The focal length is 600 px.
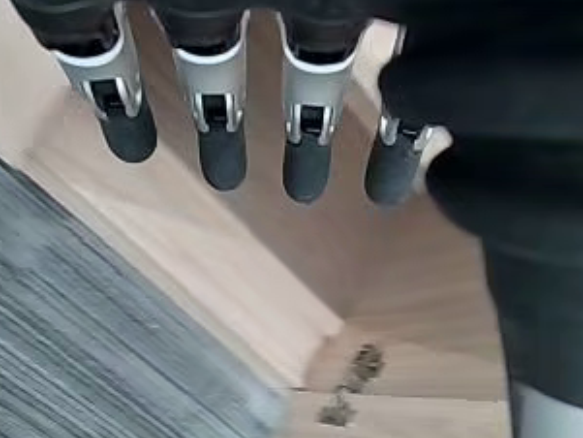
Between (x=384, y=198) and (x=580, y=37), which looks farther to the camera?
(x=384, y=198)

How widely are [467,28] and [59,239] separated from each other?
679 mm

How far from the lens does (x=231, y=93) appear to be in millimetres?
168

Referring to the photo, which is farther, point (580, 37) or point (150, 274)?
point (150, 274)

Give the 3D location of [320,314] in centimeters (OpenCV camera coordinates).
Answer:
(3.6, 11.6, 72.5)

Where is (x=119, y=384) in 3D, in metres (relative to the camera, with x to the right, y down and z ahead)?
(-0.203, 0.194, 0.681)

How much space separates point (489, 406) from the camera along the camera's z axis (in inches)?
18.95

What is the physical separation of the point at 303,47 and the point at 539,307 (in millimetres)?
97

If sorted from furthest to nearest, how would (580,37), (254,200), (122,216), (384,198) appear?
(254,200) → (122,216) → (384,198) → (580,37)

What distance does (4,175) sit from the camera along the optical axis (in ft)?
2.167

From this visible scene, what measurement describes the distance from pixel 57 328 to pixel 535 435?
657 millimetres

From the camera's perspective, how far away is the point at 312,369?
674mm

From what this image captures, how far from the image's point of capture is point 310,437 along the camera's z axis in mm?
613

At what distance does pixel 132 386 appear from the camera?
0.691 metres

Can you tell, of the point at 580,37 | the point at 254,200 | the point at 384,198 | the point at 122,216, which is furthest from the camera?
the point at 254,200

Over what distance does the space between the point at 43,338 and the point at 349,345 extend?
0.338m

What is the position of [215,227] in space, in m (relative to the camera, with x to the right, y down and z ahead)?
(-0.091, 0.011, 0.737)

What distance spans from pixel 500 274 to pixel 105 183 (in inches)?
25.12

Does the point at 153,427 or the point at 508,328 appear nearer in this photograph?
the point at 508,328

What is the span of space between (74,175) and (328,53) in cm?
55.3

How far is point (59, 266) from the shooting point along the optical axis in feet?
2.202

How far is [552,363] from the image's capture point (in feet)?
0.217

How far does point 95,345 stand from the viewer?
0.675 meters
